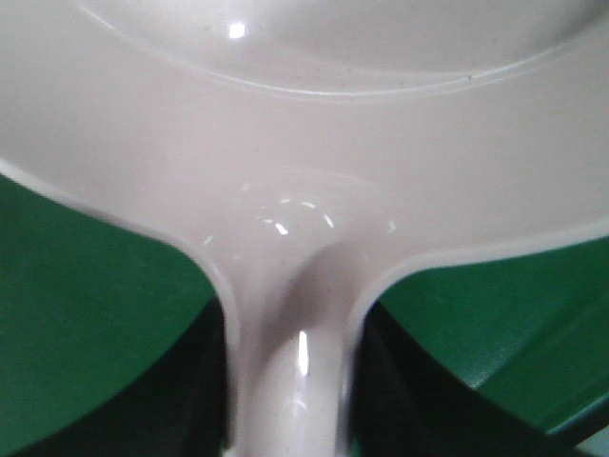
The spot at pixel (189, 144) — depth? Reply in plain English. The depth is 118 mm.
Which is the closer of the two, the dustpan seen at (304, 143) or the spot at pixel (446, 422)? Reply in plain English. It looks like the spot at pixel (446, 422) is nearer.
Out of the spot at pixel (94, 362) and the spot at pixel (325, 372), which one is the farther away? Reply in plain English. Farther: the spot at pixel (94, 362)
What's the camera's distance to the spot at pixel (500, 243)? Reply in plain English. Roughly 137 mm.
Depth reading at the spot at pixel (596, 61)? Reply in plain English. Somewhere near 109 mm.
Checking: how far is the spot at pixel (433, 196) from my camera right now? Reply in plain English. Somewhere near 110 mm.
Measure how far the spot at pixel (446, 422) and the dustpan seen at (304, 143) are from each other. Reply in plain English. My estimate is 78 mm.
